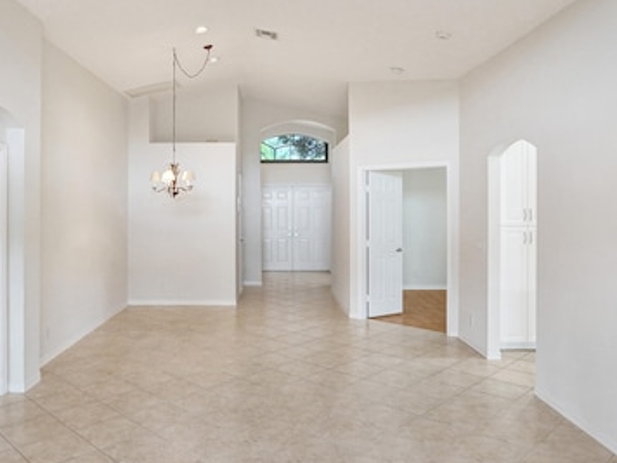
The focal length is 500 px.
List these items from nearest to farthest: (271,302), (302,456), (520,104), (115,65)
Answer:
(302,456), (520,104), (115,65), (271,302)

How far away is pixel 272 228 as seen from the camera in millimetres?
12707

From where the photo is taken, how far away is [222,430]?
140 inches

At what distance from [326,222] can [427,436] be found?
9281 mm

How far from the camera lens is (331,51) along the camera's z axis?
566 centimetres

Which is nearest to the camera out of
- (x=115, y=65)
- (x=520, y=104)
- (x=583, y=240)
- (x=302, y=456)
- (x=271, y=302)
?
(x=302, y=456)

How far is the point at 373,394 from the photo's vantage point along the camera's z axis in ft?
14.4

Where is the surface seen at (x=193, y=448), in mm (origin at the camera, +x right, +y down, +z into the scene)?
(-766, 1418, 3293)

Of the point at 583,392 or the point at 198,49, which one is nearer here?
the point at 583,392

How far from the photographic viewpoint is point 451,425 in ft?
12.5

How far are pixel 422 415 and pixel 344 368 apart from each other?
121 centimetres

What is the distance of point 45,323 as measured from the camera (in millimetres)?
4938

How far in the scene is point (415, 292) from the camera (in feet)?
32.9

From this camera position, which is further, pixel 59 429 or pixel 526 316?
pixel 526 316

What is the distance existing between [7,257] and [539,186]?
4.46 m

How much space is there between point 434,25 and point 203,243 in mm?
4953

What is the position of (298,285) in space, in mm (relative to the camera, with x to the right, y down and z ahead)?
(-242, 1121, 10679)

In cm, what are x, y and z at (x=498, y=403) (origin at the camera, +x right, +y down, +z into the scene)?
(152, 139, 432)

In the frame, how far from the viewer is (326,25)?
4.85 m

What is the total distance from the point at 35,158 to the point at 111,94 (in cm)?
303

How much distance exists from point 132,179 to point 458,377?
5.56m

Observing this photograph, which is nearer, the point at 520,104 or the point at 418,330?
the point at 520,104

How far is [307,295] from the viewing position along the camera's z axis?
9.41m
